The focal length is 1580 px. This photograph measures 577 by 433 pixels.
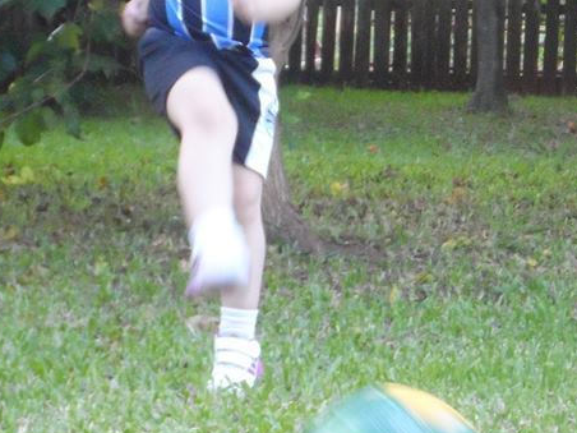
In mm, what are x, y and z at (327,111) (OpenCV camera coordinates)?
(358, -964, 14525)

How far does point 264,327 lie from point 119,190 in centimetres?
339

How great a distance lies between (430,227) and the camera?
7.95m

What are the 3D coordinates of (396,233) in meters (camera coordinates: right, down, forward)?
(0.53, 0.08, 7.71)

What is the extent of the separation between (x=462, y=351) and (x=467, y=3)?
13.2 metres

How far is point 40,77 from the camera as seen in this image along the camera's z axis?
6.63 metres

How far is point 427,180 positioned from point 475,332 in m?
4.16

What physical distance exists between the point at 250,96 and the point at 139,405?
0.90 meters

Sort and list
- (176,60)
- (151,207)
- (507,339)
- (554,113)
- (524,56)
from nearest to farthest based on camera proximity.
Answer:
1. (176,60)
2. (507,339)
3. (151,207)
4. (554,113)
5. (524,56)

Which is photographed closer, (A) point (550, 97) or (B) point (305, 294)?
(B) point (305, 294)

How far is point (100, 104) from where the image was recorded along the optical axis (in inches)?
533

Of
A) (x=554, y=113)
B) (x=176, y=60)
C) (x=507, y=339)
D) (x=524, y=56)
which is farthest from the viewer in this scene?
(x=524, y=56)

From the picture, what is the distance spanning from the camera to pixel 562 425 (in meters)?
4.25

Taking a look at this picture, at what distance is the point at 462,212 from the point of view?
847cm

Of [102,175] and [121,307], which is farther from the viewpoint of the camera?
[102,175]

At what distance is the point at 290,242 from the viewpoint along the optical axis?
705 cm

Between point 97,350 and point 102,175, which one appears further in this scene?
point 102,175

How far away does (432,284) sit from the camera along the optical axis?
253 inches

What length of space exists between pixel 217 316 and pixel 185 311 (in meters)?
0.12

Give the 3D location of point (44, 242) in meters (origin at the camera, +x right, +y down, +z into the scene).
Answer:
(-1.09, 0.11, 7.10)

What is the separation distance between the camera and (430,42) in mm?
17969

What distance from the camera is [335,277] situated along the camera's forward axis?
649 cm

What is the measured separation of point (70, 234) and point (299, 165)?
2967 millimetres
